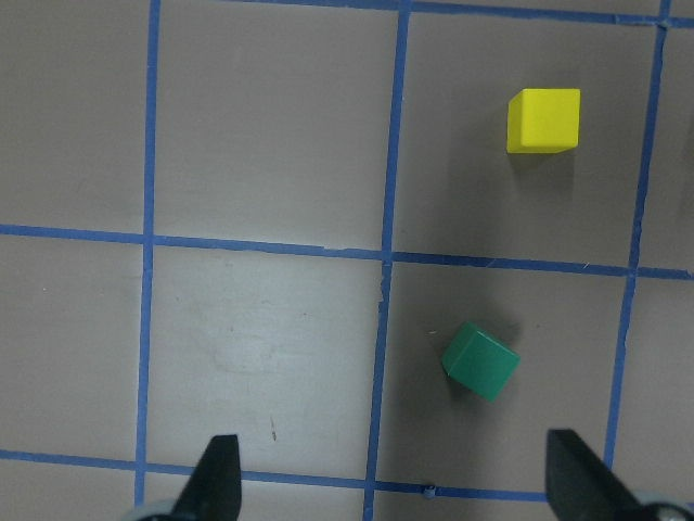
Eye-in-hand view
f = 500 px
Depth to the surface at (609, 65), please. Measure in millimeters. Approximately 476mm.
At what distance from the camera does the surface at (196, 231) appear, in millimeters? Roughly 500mm.
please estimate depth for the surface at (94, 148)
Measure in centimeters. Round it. Maybe 50cm.
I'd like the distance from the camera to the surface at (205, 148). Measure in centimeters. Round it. Looks like 49cm.
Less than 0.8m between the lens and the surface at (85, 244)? Yes.
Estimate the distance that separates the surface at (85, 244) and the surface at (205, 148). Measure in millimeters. The distance is about 157mm.
